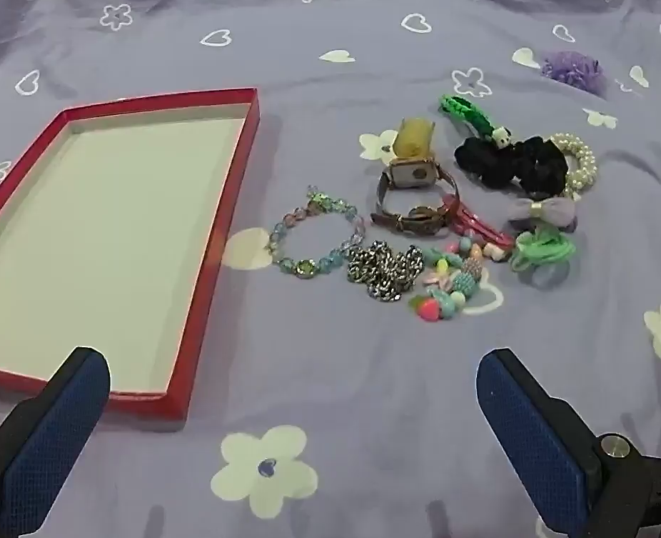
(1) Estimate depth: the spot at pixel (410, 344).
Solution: 8.8 in
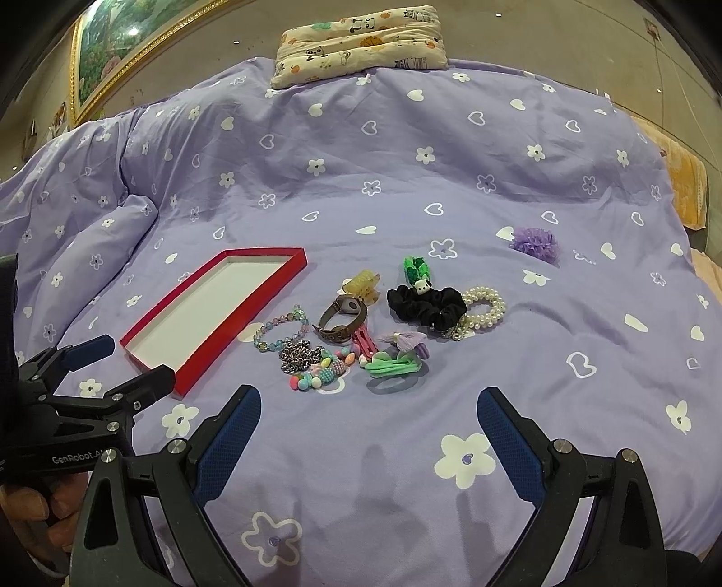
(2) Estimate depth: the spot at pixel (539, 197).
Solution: 18.0 in
